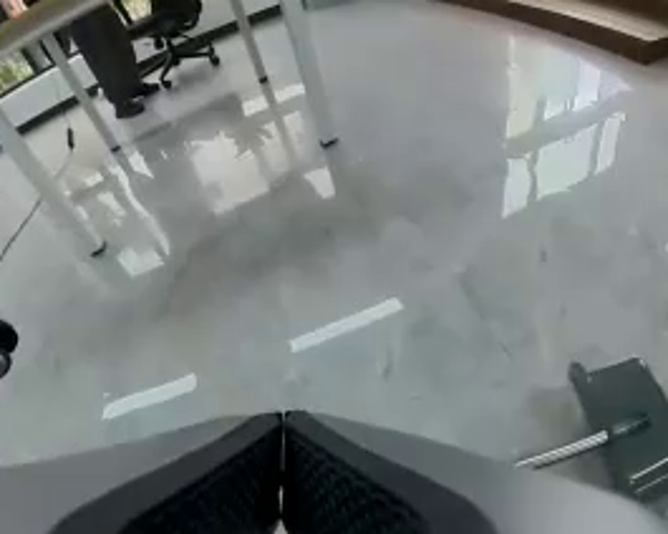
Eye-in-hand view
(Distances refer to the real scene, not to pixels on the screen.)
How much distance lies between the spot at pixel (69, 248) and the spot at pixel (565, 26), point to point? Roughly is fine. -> ~2.3 m
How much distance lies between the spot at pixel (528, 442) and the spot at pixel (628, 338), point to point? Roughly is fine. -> ~0.3 m
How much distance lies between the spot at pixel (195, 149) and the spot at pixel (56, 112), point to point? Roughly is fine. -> ~2.6 m
